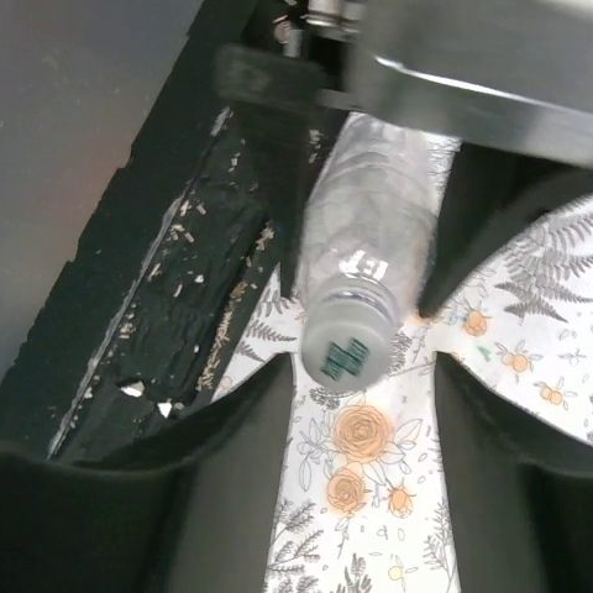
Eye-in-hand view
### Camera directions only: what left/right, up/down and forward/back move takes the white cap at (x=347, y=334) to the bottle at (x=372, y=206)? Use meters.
right 0.008, then up 0.047, then forward 0.041

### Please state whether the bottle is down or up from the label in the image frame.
up

